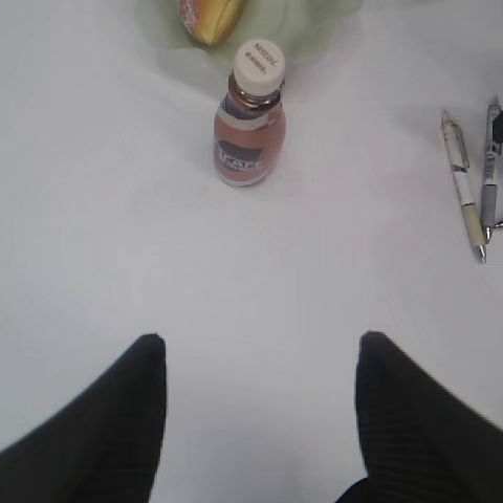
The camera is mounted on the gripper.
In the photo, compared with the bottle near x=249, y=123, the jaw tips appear lower.
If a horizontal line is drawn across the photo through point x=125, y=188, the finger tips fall below it.
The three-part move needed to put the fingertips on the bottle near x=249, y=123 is 0.2 inches to the left, 0.6 inches up and 10.5 inches forward.
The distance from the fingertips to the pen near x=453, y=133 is 17.4 inches.
